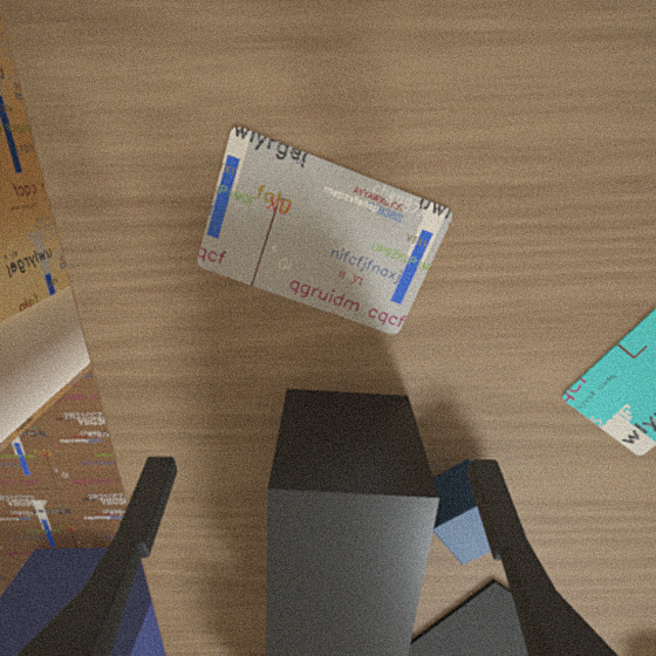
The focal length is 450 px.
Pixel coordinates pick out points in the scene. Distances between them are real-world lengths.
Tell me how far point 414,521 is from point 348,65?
15.2 cm

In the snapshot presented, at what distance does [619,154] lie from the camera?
0.520 feet

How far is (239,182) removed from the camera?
163 millimetres

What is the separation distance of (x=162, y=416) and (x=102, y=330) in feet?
0.152

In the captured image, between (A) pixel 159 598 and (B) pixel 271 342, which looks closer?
(B) pixel 271 342

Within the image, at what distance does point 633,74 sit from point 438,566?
233mm

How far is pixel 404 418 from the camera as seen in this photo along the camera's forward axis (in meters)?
0.180

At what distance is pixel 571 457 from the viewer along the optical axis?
209 millimetres

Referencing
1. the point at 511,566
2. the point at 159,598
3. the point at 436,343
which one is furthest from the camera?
the point at 159,598

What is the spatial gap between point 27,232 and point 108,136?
0.622 meters

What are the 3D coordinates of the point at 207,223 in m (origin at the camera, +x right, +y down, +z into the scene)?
(-0.045, -0.040, 0.168)

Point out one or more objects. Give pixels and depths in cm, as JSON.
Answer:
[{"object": "block", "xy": [347, 525], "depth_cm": 14.4}, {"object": "card", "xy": [319, 232], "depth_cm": 16.9}, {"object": "cube", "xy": [459, 514], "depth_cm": 18.7}]

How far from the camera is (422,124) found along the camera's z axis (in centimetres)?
15.5

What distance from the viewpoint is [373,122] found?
15.5 centimetres

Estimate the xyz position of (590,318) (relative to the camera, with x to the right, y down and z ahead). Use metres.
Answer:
(0.108, -0.004, 0.182)

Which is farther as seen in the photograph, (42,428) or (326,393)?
(42,428)

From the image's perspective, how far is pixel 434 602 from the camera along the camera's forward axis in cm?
24.7

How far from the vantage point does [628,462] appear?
209mm
